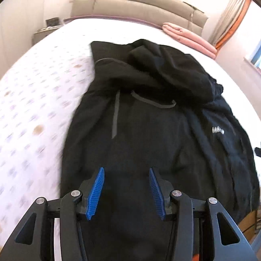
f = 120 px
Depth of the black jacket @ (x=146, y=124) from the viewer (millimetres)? 215 mm.
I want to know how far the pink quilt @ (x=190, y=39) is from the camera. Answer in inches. 38.1 in.
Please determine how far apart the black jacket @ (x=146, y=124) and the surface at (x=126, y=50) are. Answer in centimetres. 23.7 cm.
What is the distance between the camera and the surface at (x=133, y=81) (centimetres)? 23.1 cm.
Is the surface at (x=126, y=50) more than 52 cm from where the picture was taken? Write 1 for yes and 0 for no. 0
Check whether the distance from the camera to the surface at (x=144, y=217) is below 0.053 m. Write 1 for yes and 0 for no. 0
